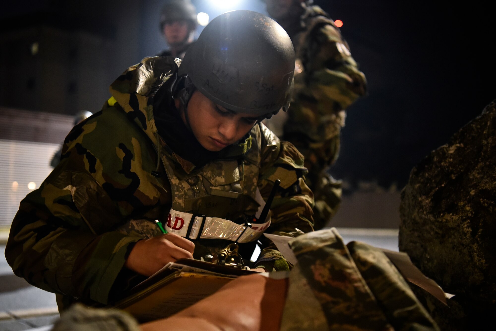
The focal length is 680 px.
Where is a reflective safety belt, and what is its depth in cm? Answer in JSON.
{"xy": [212, 227], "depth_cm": 170.7}
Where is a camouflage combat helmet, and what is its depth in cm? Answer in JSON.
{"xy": [242, 64], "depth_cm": 162.8}
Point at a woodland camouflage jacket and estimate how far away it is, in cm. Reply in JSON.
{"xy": [127, 193], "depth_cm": 162.5}
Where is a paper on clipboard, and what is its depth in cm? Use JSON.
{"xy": [283, 247], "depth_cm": 137.2}
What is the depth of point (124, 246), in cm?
144.5
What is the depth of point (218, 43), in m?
1.672
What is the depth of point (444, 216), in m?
1.666
